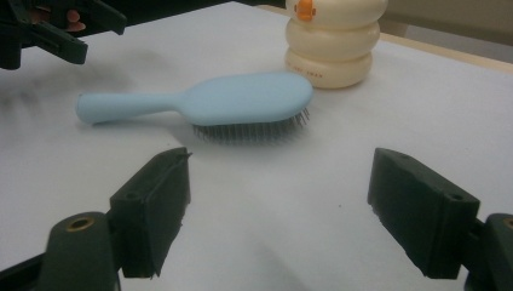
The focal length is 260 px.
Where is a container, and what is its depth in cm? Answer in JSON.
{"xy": [335, 39], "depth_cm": 26.1}
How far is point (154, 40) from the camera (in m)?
0.437
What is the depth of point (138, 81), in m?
0.333
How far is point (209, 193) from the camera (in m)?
0.196
